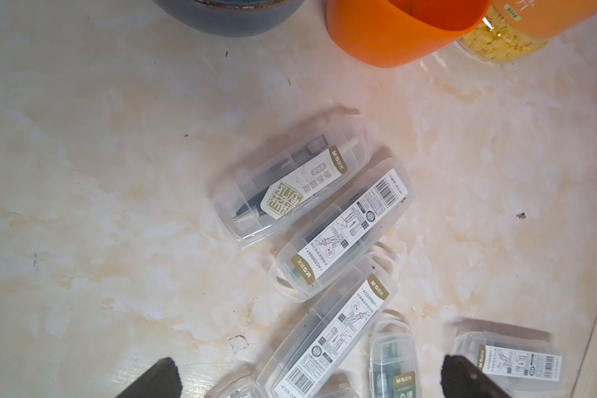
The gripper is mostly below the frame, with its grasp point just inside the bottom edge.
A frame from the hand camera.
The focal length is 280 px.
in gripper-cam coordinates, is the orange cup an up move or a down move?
Up
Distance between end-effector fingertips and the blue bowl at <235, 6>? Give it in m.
Approximately 0.168 m
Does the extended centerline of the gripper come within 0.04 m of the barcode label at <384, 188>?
No
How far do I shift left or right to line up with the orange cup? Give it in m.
0.051 m right
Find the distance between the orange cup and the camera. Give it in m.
Approximately 0.170 m
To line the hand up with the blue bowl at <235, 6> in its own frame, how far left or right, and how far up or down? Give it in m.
0.038 m left; 0.114 m up
